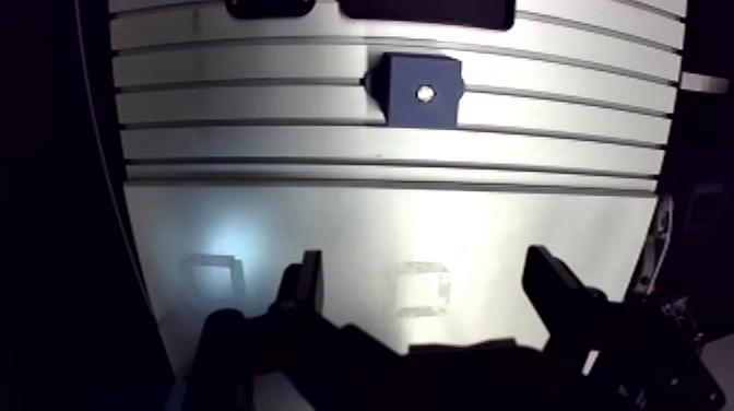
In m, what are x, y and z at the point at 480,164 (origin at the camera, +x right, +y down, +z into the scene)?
(0.166, -0.059, 0.523)

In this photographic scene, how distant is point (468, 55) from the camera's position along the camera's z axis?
0.460 m

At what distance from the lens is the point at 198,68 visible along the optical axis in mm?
465

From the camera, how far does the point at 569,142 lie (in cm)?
50.5

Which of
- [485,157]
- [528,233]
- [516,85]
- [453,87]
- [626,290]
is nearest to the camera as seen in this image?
[453,87]

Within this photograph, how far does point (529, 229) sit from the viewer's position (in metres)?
0.550

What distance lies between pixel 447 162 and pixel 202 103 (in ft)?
1.037

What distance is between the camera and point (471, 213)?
1.774ft

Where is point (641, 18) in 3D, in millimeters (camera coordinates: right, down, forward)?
(394, -260, 424)

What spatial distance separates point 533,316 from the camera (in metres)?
0.620

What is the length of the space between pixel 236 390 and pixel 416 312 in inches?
21.43

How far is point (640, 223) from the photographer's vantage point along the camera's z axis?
54.5cm

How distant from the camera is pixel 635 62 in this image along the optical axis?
1.484 ft

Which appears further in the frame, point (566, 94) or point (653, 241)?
point (653, 241)

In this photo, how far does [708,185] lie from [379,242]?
6.555ft

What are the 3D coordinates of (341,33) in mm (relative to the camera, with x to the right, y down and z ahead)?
(-11, -202, 450)

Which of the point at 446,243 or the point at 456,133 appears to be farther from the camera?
the point at 446,243

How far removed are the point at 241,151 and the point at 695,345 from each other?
2.330 m

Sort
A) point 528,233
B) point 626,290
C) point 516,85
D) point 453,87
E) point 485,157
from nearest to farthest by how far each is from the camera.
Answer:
point 453,87, point 516,85, point 485,157, point 528,233, point 626,290

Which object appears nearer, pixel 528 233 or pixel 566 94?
pixel 566 94

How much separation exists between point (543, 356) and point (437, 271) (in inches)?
19.58

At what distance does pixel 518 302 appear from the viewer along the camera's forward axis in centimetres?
60.6

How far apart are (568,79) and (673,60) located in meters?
0.195
